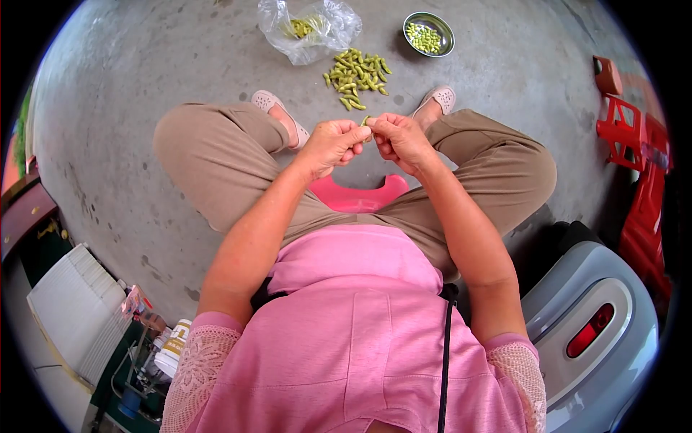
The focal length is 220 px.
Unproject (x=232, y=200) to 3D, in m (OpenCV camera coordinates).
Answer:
(-0.147, -0.034, 0.277)

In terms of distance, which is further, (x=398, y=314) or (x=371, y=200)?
(x=371, y=200)

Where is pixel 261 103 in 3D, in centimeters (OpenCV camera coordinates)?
(-21.5, -33.1, 51.2)

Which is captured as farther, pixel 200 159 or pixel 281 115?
pixel 281 115

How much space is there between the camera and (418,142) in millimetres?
266

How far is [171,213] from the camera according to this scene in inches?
27.70

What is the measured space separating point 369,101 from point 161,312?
1.772 metres

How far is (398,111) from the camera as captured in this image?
56.0 cm

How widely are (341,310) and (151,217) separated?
986mm

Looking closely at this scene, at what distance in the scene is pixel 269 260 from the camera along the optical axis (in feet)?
0.956

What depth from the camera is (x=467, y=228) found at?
26.6cm

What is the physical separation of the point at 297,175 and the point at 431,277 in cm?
23.6

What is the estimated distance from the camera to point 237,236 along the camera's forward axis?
26.0 cm

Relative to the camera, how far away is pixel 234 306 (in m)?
0.247

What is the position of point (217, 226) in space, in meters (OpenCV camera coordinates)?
(-0.184, 0.002, 0.297)

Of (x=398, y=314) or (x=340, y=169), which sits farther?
(x=340, y=169)

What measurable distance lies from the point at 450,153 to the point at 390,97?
0.859ft

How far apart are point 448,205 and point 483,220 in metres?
0.056

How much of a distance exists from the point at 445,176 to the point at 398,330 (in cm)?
20.4

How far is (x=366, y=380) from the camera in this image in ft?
0.502

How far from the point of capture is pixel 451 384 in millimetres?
139

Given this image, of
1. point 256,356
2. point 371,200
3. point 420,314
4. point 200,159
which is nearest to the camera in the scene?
point 256,356

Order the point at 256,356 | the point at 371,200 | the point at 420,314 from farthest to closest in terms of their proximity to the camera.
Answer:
the point at 371,200 → the point at 420,314 → the point at 256,356
